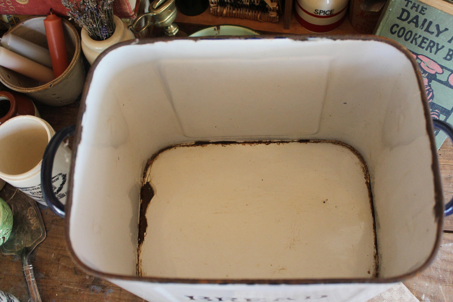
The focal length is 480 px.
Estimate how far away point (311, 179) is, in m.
0.625
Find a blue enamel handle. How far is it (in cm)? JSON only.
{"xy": [49, 170], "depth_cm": 45.2}
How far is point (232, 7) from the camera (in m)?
0.668
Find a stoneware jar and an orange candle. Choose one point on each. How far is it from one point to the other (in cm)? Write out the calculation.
Stoneware jar: pixel (103, 45), depth ≈ 56.8 cm
Orange candle: pixel (56, 43), depth ≈ 59.7 cm
Difference in the image plane ≈ 6.7 cm
Depth difference = 59.7 − 56.8 = 2.9 cm
Straight-line distance = √(difference in the image plane² + depth difference²) = √(6.7² + 2.9²) = 7.3 cm
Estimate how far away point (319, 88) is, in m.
0.576
